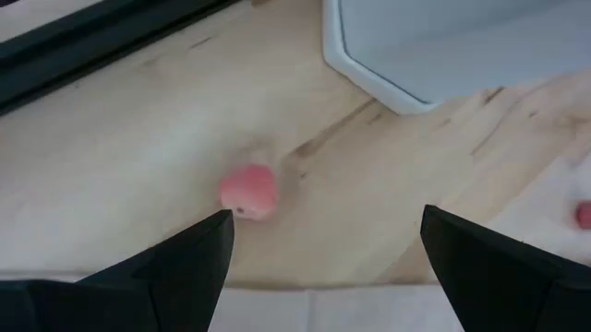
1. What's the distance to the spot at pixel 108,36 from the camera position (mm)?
152 millimetres
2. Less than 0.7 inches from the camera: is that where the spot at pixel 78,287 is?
no
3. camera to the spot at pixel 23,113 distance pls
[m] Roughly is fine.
0.15 metres
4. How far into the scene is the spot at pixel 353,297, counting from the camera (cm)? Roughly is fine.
20 centimetres
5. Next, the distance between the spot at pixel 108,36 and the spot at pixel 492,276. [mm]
191 millimetres
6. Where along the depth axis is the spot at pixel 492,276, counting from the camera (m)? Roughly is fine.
0.07 metres
